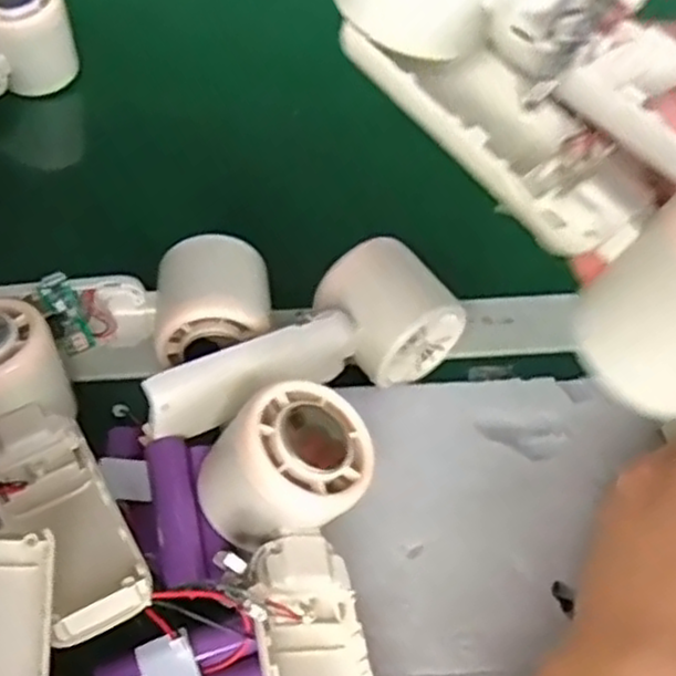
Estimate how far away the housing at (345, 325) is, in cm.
36.8
